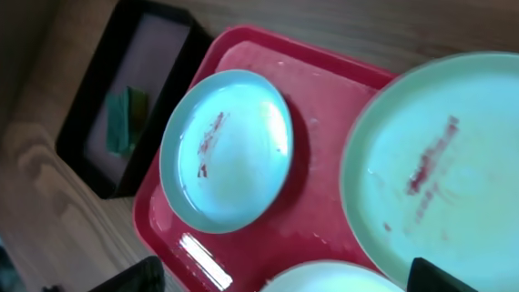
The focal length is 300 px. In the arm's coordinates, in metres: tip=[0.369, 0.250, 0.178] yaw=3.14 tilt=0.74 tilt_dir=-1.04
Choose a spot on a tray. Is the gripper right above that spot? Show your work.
Tray: at (316, 91)
Where the gripper would land: (373, 240)
Offset right in the picture ≈ -0.053 m
Offset up in the picture ≈ 0.148 m
Picture right, in the arm's axes = (cos(yaw), sin(yaw)) = (cos(3.14), sin(3.14)) = (-1.000, 0.002)
Picture up, in the arm's axes = (-sin(yaw), cos(yaw)) = (-0.002, -1.000)
Move = offset right × picture right + offset up × picture up = -0.053 × (-1.000, 0.002) + 0.148 × (-0.002, -1.000) = (0.053, -0.148) m
Target = tip + move = (0.369, 0.250) + (0.053, -0.148) = (0.422, 0.102) m
Length of the move = √(0.053² + (-0.148)²) = 0.157 m
Lined up (within 0.02 m)? 0.157 ≥ 0.02, so no
